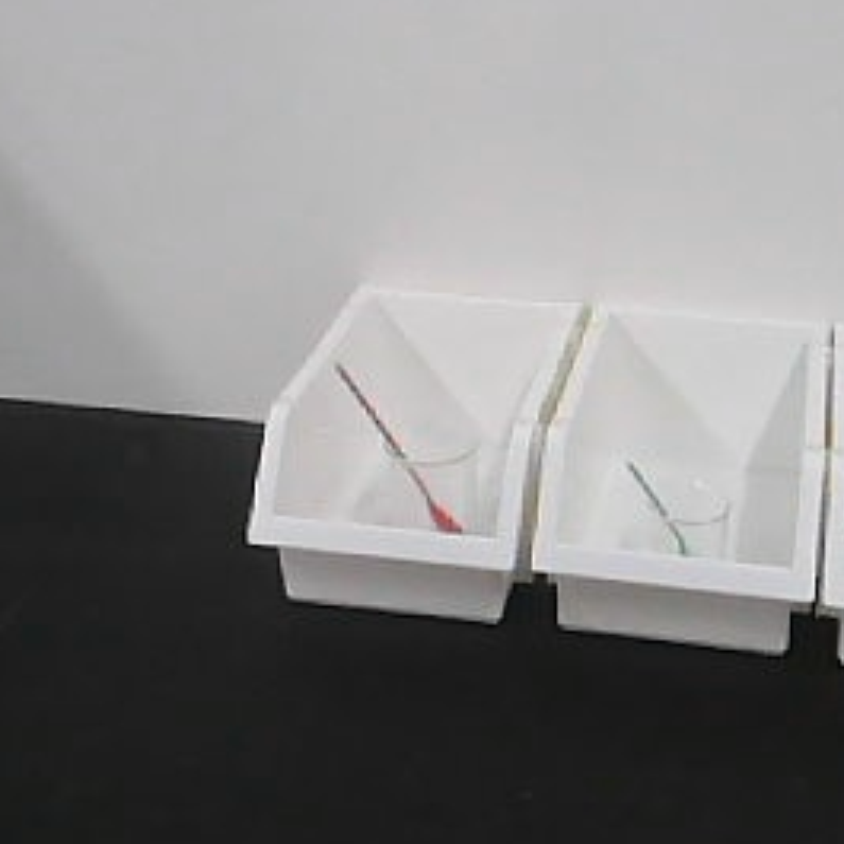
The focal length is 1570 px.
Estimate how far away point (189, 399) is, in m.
1.128
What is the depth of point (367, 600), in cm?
91.0
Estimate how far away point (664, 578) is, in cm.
84.9
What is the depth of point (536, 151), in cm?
100.8
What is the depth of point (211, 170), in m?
1.053
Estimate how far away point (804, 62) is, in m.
0.950
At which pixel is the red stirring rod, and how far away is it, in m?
(444, 520), 0.992 m
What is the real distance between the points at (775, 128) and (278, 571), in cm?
40.3
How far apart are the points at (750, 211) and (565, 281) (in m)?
0.133
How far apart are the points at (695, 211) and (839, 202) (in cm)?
9.0
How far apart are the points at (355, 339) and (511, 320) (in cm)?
10.5
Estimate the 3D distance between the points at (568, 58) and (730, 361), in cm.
22.2
